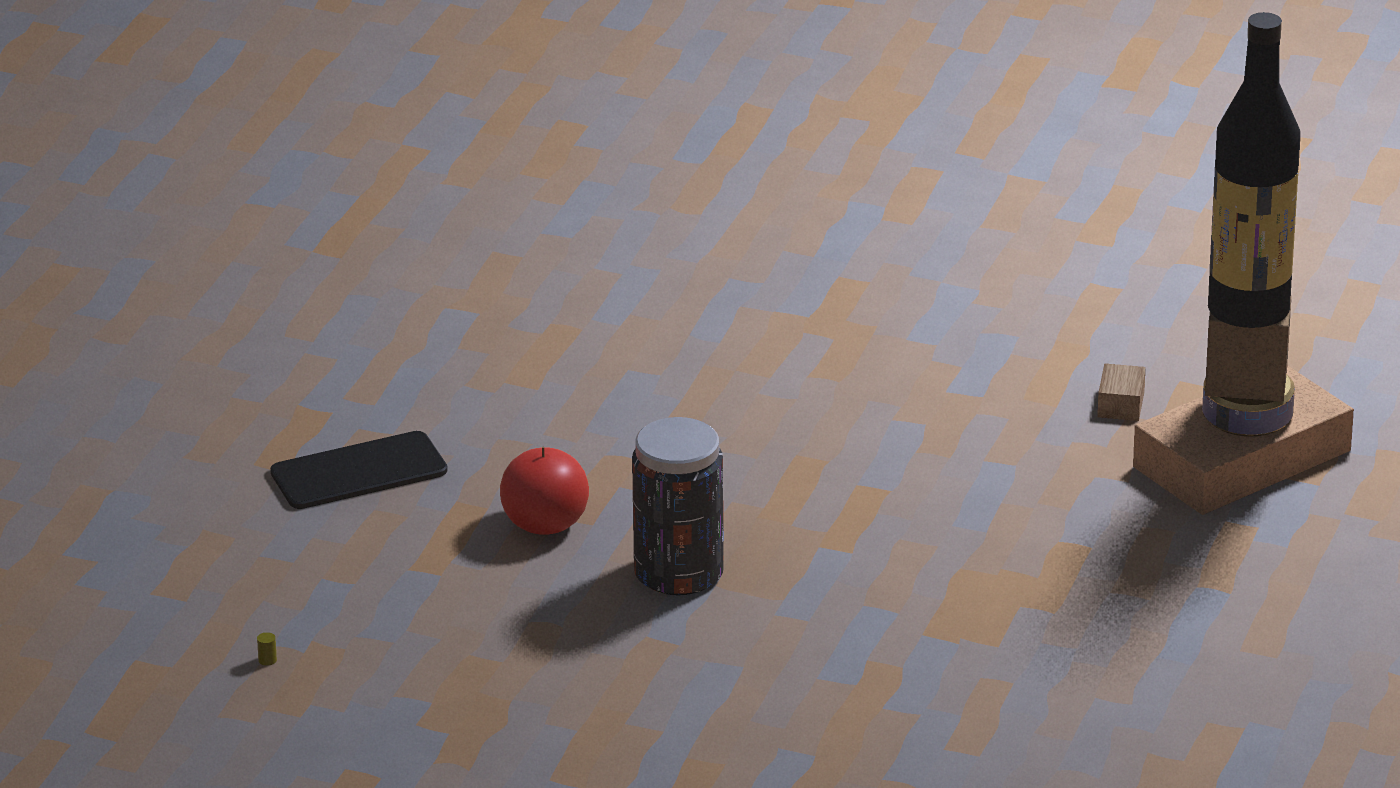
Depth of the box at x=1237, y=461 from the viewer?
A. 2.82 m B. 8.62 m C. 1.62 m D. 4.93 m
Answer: D
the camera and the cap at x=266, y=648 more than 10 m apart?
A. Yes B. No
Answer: B
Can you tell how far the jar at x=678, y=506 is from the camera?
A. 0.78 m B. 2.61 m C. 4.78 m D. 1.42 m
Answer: C
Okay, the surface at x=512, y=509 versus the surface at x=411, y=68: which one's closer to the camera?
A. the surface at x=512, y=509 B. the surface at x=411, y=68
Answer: A
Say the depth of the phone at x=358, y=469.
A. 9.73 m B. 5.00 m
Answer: B
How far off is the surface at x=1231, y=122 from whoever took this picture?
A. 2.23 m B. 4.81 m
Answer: B
